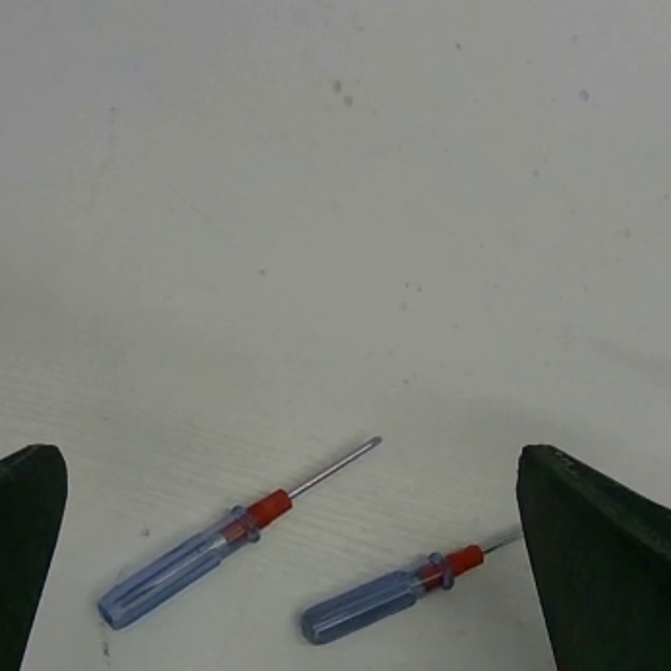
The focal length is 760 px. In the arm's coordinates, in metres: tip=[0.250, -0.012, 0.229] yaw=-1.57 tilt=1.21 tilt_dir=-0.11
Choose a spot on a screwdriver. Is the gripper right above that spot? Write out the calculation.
Screwdriver: pixel (200, 552)
Where the gripper would land: (169, 550)
Gap right in the image ≈ 0.014 m
Gap up in the image ≈ -0.001 m
Image right, in the arm's axes = (cos(yaw), sin(yaw)) = (cos(-1.57), sin(-1.57)) = (0.001, -1.000)
Image up, in the arm's axes = (-sin(yaw), cos(yaw)) = (1.000, 0.001)
Move = gap right × image right + gap up × image up = 0.014 × (0.001, -1.000) + (-0.001) × (1.000, 0.001) = (-0.001, -0.014) m
New position = tip + move = (0.250, -0.012) + (-0.001, -0.014) = (0.249, -0.026) m
Length of the move = √((-0.001)² + (-0.014)²) = 0.014 m
Lined up (within 0.02 m)? 0.014 < 0.02, so yes
